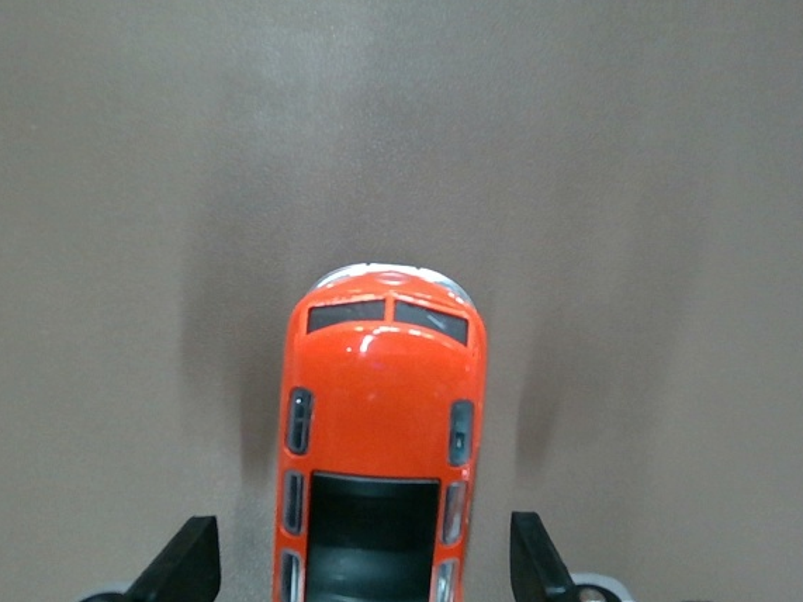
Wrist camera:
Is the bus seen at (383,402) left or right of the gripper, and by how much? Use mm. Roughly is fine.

Estimate: 7mm right.

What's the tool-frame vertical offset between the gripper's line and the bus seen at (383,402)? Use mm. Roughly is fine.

Jog 50mm up.

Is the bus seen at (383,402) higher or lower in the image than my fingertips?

In the image, the bus seen at (383,402) appears higher than the fingertips.

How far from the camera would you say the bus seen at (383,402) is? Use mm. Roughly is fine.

Looks like 113mm.

